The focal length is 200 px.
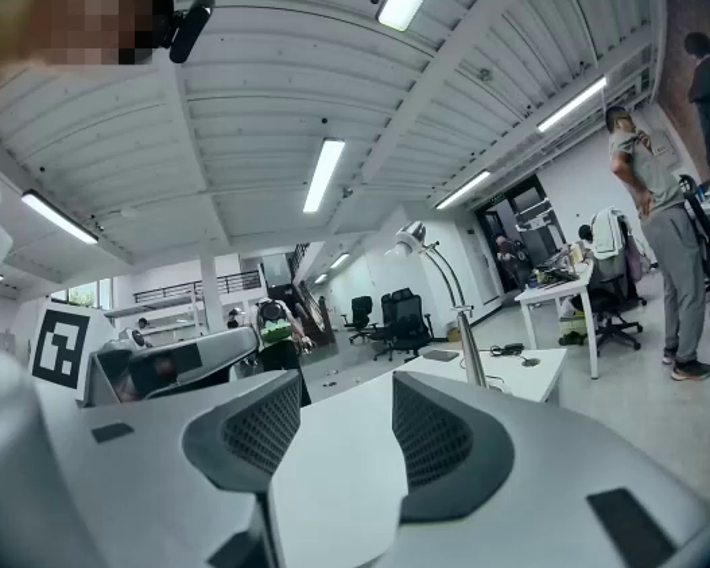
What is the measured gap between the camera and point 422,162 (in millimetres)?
2771

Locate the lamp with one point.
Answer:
[457,300]

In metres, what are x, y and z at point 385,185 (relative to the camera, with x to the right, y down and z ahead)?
(0.521, -1.622, 3.119)

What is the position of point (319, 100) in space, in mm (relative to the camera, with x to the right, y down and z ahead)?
(-302, -1648, 1416)

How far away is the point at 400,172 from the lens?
116.19 inches

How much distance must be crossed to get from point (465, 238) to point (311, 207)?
369.6cm

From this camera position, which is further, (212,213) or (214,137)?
(212,213)

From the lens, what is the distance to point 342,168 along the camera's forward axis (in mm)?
2507

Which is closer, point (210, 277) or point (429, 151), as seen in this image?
point (429, 151)

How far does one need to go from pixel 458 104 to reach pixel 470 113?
29.8 cm

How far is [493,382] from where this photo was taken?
1.585 ft

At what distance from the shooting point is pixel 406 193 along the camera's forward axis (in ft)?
11.81

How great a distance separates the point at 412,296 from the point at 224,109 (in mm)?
3151

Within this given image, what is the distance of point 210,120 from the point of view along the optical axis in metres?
1.22

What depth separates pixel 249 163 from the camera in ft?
6.25

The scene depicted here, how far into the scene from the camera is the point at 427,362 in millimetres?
816

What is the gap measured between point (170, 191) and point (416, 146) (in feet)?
10.53

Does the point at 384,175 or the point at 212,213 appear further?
the point at 384,175
